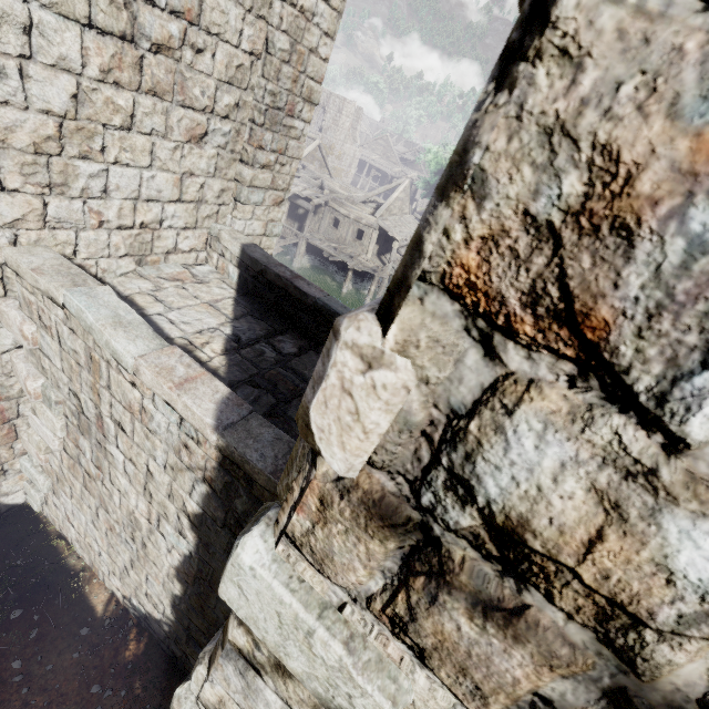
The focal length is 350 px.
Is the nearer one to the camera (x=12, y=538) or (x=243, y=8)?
(x=243, y=8)

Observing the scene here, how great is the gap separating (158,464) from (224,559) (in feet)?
4.28

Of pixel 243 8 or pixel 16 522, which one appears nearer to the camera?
pixel 243 8

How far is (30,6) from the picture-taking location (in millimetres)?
3531

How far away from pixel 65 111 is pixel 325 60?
4288mm

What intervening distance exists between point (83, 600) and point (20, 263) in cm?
594

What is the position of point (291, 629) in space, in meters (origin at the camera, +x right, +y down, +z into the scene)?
(-0.18, 0.78, 1.01)

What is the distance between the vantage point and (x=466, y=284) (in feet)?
1.81

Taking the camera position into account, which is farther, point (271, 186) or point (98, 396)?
point (271, 186)

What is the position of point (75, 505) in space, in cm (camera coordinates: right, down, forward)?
(-470, 255, 598)

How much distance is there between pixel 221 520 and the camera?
3.75m

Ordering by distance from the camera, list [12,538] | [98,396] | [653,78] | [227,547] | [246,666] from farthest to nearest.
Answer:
[12,538], [98,396], [227,547], [246,666], [653,78]

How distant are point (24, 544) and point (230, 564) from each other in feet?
28.1

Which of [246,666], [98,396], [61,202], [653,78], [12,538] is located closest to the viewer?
[653,78]

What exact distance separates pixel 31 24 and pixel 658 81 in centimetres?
573

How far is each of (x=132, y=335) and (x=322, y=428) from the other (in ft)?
12.5

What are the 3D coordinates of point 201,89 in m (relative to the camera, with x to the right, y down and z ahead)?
(-2.27, -3.92, 5.24)

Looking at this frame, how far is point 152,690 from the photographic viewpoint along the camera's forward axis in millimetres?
5699

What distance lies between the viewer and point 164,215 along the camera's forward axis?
5977 millimetres

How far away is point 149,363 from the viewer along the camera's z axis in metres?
3.54

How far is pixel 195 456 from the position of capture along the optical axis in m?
3.60

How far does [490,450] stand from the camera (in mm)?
618

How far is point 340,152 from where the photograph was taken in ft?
141
